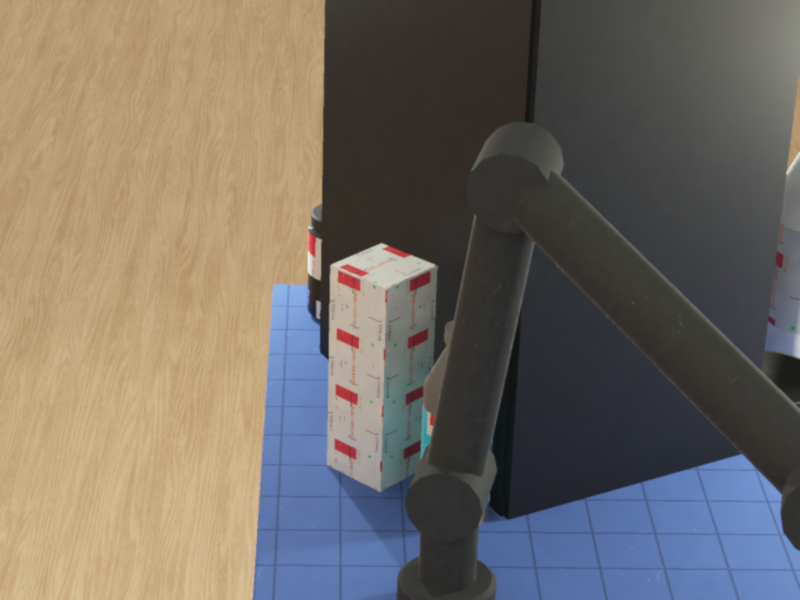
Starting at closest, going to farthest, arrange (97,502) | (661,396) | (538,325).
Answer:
(538,325), (661,396), (97,502)

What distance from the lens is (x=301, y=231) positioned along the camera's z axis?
3.847 metres

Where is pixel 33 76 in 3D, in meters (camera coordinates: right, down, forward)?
(-0.848, -0.517, 4.592)

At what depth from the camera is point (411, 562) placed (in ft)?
5.291

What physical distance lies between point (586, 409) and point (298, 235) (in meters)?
2.138

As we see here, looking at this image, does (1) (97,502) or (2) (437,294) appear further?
(1) (97,502)

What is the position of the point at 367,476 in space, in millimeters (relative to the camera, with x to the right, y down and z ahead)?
(-29, 158, 1780)

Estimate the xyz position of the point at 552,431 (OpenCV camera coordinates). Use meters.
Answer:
(0.133, 0.114, 1.724)

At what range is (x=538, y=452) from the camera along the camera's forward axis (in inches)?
67.95

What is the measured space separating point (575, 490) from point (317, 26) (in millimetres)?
3353

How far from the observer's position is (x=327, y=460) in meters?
1.811

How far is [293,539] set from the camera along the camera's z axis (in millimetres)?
1702

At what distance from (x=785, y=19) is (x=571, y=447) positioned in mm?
411

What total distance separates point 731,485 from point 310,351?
461mm

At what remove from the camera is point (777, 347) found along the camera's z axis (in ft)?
6.614

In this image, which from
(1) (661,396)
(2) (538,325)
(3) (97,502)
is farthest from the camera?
(3) (97,502)

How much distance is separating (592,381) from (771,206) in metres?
0.222

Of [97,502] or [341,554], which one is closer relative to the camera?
[341,554]

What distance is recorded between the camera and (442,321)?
177.0 cm

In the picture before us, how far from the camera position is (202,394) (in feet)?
10.650

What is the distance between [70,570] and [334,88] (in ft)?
3.756

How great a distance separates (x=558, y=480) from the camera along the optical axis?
1752mm

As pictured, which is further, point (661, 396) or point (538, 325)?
point (661, 396)
